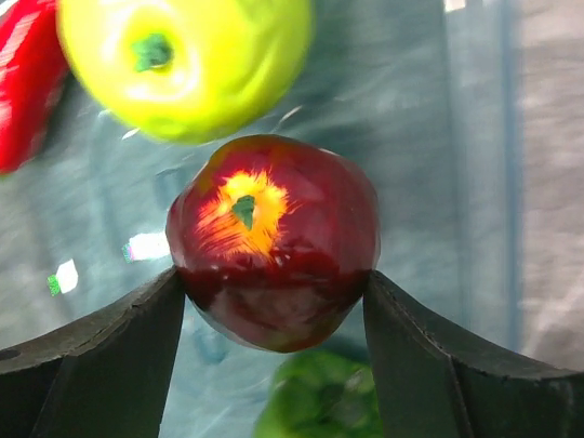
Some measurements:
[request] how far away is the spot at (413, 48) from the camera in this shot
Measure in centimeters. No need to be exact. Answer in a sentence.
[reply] The z-distance from the camera to the spot at (413, 48) is 17 cm.
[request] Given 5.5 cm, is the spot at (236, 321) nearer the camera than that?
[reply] No
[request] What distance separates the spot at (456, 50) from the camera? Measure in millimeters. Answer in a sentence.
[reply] The spot at (456, 50) sits 171 mm from the camera.
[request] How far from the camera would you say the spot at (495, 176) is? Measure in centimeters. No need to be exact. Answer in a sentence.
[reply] The spot at (495, 176) has a depth from the camera of 18 cm.
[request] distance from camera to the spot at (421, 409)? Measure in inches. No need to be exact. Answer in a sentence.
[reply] The z-distance from the camera to the spot at (421, 409) is 3 in.
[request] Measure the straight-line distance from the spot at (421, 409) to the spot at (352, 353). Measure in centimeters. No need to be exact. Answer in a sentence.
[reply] A string stretched from the spot at (421, 409) to the spot at (352, 353) would measure 14 cm.
